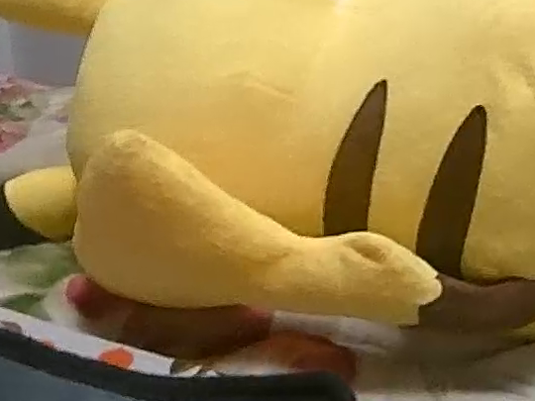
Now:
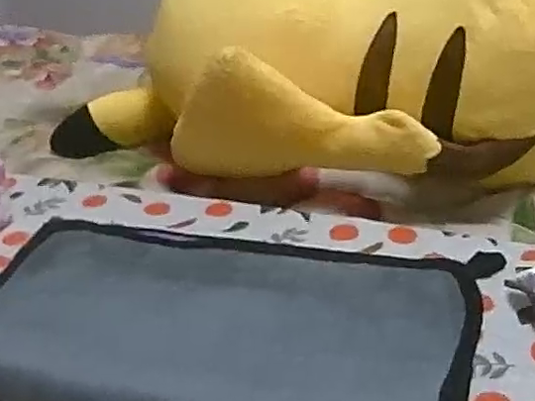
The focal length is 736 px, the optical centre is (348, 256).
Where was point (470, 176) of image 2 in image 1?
[486, 328]
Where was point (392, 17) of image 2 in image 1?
[381, 88]
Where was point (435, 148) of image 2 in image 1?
[432, 289]
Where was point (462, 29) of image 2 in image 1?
[481, 109]
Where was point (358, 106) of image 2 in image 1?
[327, 219]
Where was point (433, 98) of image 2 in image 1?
[435, 212]
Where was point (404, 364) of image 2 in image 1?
out of view
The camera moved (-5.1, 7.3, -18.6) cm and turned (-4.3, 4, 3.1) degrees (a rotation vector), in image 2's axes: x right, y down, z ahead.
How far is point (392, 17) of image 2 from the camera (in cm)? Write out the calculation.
In image 1: (381, 88)
Lens distortion: too large to triangulate
Depth ≈ 58.3 cm
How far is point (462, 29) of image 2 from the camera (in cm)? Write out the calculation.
In image 1: (481, 109)
Lens distortion: too large to triangulate
Depth ≈ 56.0 cm
